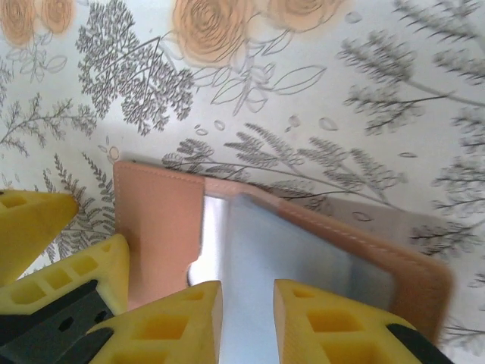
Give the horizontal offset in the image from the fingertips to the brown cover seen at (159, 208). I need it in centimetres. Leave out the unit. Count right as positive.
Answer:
-4.5
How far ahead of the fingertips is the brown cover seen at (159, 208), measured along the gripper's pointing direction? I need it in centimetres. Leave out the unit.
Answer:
6.4
